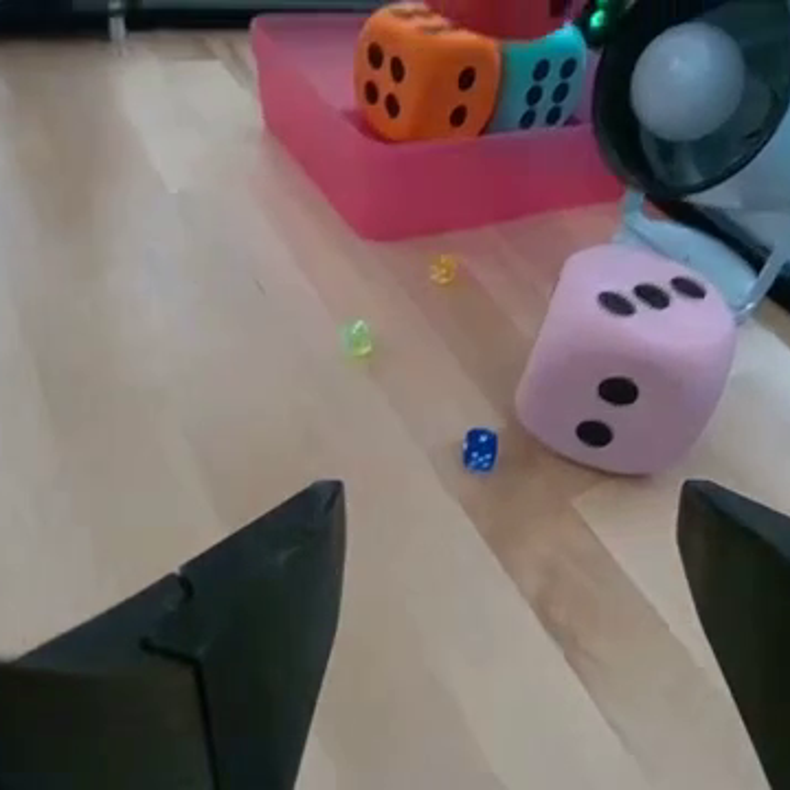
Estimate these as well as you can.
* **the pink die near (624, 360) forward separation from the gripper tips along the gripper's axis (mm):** 180
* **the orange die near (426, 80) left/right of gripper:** left
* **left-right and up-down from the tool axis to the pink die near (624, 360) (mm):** right by 57, then down by 35
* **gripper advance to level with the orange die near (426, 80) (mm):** 432
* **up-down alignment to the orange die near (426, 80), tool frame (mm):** up by 82
